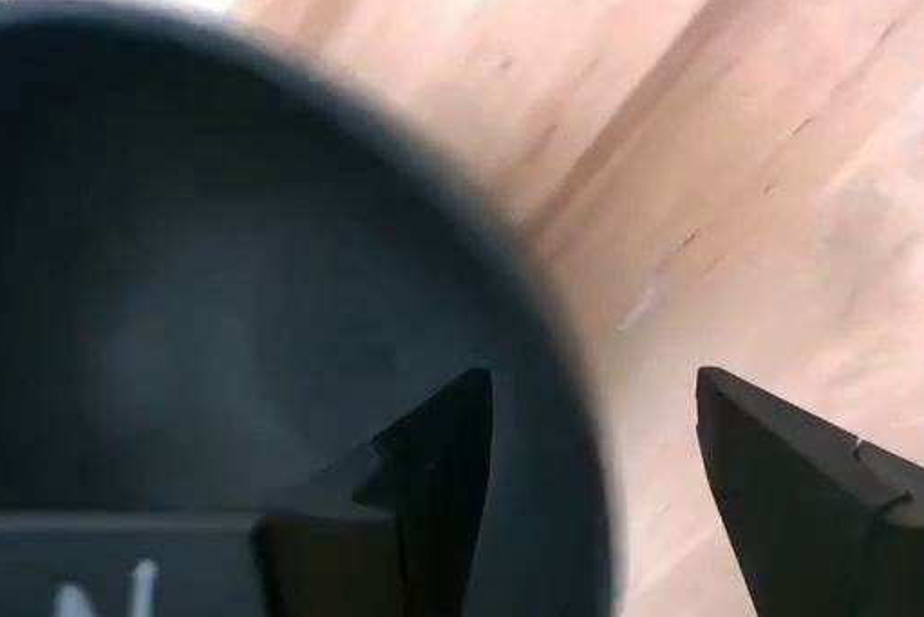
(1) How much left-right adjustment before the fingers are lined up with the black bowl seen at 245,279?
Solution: I'd say 3.7 inches left.
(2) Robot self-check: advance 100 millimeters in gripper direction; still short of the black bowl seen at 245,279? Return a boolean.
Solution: False
